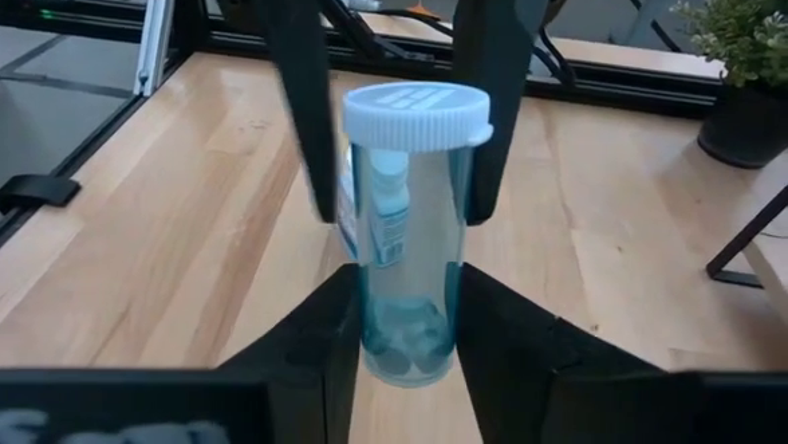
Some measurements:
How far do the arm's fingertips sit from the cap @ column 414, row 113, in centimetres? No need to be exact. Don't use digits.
five centimetres
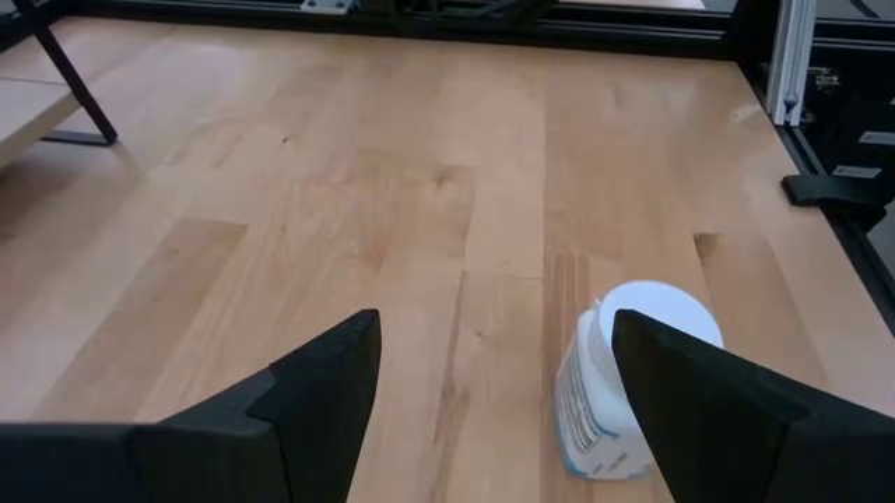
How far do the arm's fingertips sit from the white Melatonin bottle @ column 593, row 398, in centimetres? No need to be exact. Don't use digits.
seven centimetres
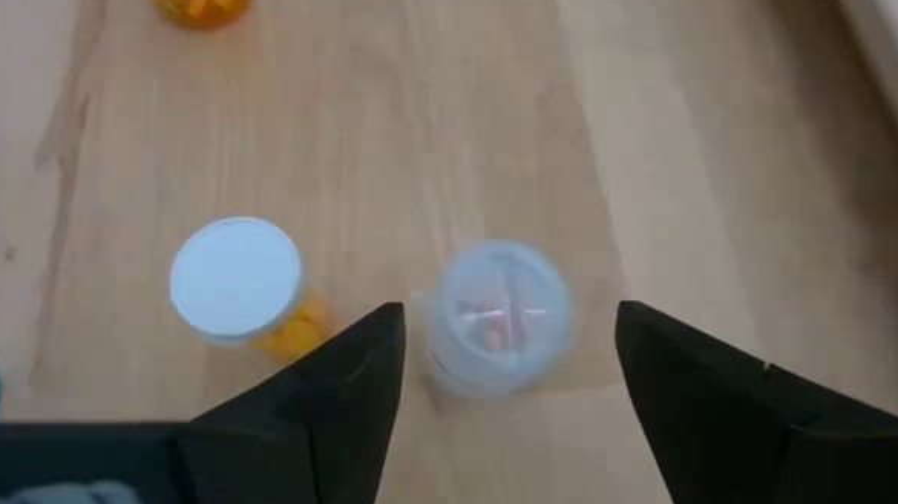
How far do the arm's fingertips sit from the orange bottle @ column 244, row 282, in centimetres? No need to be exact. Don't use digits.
six centimetres
